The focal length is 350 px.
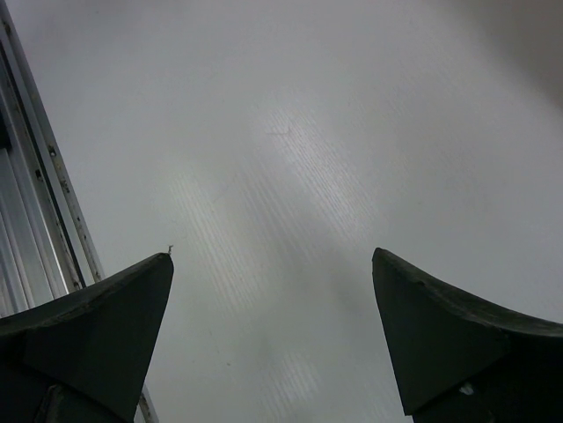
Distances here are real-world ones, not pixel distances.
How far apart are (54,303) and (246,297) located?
0.712 feet

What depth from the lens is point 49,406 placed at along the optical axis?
7.2 cm

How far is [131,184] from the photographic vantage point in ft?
1.154

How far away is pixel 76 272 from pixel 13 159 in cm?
16.6

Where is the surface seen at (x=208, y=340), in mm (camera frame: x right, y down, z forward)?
(-64, 109, 300)

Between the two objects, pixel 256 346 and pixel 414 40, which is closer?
pixel 256 346

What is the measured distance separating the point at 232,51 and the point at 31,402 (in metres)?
0.356

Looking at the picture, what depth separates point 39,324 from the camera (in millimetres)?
74

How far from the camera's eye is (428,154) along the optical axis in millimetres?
292

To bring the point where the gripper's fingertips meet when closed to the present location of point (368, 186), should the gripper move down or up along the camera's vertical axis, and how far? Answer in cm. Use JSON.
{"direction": "up", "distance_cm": 4.3}

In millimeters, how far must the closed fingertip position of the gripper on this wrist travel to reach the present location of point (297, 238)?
153

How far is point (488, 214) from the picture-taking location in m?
0.271

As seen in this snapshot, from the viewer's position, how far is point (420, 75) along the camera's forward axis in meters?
0.308

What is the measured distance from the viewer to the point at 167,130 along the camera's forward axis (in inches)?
14.00

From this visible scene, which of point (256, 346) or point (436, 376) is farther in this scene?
point (256, 346)

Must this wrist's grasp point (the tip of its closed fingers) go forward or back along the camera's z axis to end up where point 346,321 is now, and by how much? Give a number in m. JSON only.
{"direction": "forward", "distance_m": 0.129}

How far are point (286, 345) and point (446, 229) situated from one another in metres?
0.159

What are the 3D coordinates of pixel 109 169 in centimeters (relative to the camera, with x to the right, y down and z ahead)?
(-18.2, -4.6, 36.2)

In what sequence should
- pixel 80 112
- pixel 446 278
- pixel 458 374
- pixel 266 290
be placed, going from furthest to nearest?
1. pixel 80 112
2. pixel 266 290
3. pixel 446 278
4. pixel 458 374

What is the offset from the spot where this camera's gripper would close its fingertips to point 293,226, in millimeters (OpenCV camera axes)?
(14, -8, 155)

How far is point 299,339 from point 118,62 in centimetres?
35.6

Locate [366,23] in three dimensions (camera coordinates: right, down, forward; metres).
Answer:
(0.080, -0.183, 0.331)

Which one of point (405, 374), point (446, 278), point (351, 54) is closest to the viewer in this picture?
point (405, 374)

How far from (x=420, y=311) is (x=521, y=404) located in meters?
0.038

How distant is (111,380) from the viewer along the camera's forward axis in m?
0.096

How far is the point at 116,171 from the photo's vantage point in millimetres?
359

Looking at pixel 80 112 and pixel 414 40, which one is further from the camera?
pixel 80 112
